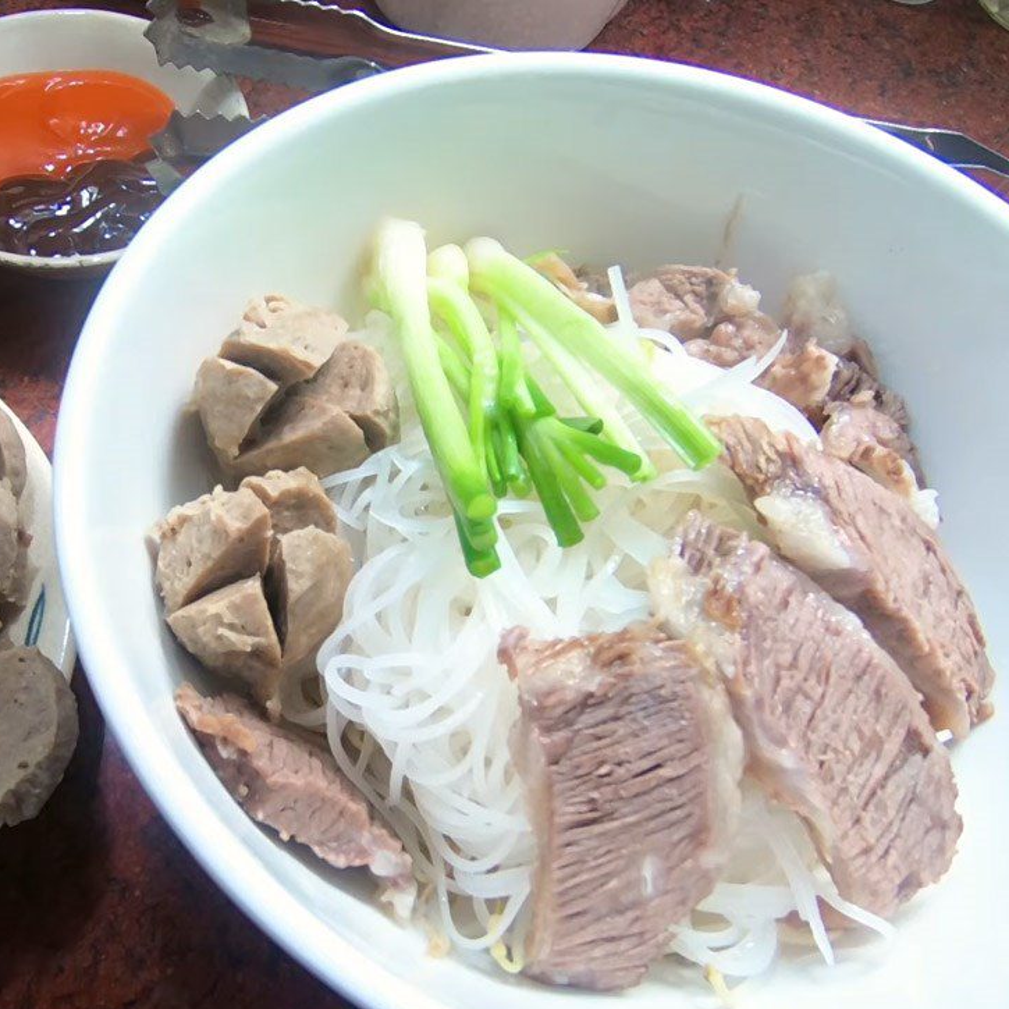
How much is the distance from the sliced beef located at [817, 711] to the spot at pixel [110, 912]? About 4.6 inches.
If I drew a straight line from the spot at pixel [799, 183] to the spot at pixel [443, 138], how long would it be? About 2.5 inches.
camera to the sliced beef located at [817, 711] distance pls About 9.6 inches.
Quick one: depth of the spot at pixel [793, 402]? About 11.4 inches.
